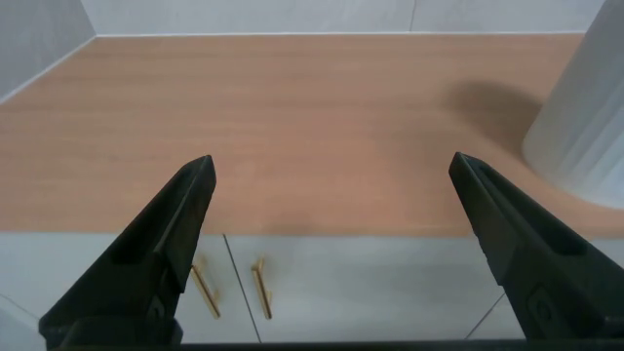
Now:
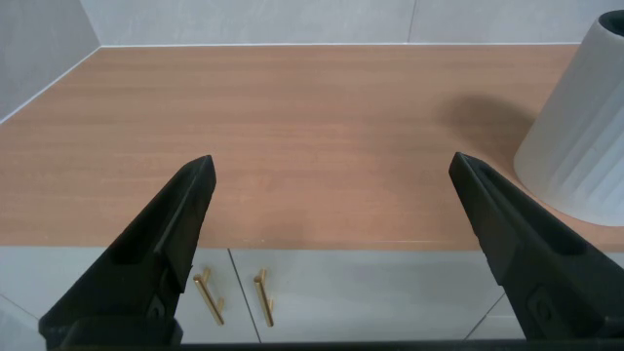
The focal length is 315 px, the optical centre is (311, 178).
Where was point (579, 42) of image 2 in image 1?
[584, 31]
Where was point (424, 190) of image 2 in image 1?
[428, 176]
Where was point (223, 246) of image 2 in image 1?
[219, 232]
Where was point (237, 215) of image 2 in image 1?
[233, 202]
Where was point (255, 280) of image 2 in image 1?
[253, 268]
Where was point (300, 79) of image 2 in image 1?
[300, 67]
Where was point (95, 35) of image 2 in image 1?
[90, 25]
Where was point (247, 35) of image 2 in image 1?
[245, 24]
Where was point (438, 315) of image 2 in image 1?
[441, 308]
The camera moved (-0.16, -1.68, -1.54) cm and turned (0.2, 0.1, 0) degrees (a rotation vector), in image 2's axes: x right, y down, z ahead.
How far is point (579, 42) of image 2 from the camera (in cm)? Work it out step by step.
Same point in image 1: (584, 31)
Lens distortion: small
With the camera's turn undone = (584, 31) rotated by (-0.2, -0.1, 0) degrees = (583, 33)
Disparity in y = 33 − 42 = -9 px, too small to triangulate
Estimated depth ≈ 77.4 cm
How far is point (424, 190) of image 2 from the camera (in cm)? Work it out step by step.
Same point in image 1: (428, 176)
Lens distortion: small
With the camera's turn undone = (428, 176) rotated by (-0.2, -0.1, 0) degrees = (427, 177)
Disparity in y = 177 − 190 = -13 px
Pixels from centre = 177 − 178 = -1 px
Depth = (focal length × move down − pixels from centre × move ahead) ÷ disparity = (315 × (-1.68) − (-1) × (-1.54)) ÷ (-13) = (-529.2 − 1.54) ÷ (-13) = -530.74 ÷ (-13) = 40.8 cm
